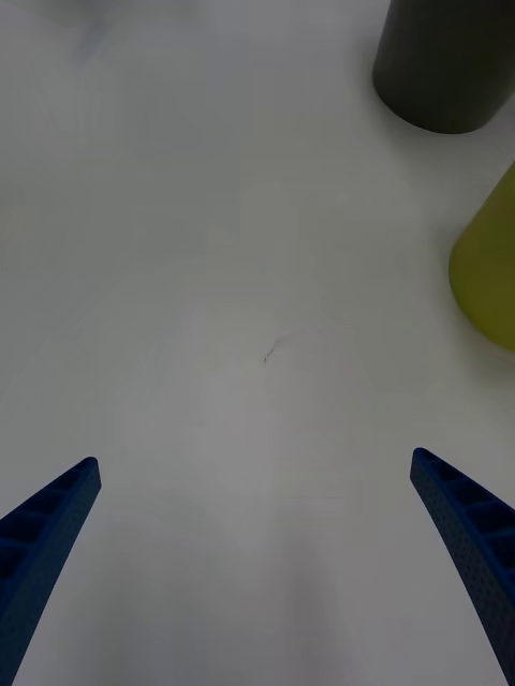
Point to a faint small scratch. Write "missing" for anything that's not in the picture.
(275, 346)
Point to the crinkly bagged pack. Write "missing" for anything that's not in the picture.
missing
